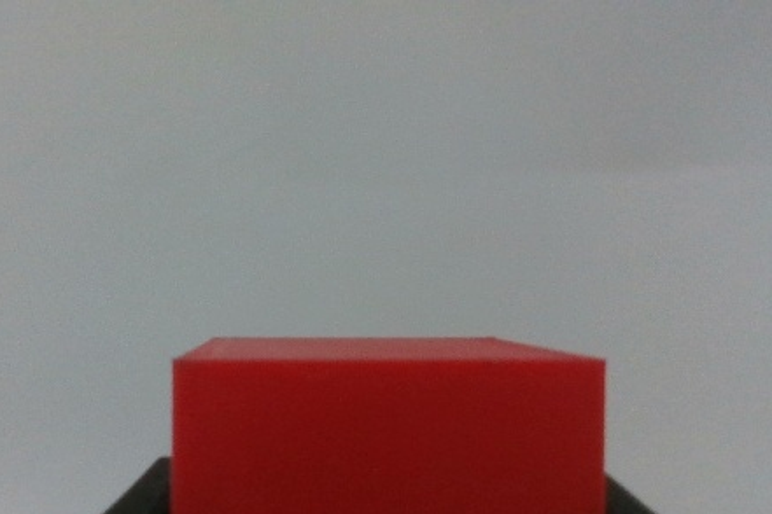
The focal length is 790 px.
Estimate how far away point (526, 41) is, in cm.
25.0
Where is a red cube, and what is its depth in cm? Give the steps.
Position in the image: (389, 472)
Endpoints: (172, 484), (604, 484)
Apparent span = 604 - 172 = 432 px
Physical span ≈ 5.4 cm
Depth = focal length · physical span / apparent span = 790 · 5.4 / 432 = 9.9 cm
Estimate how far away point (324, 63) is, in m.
0.248
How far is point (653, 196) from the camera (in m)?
0.248
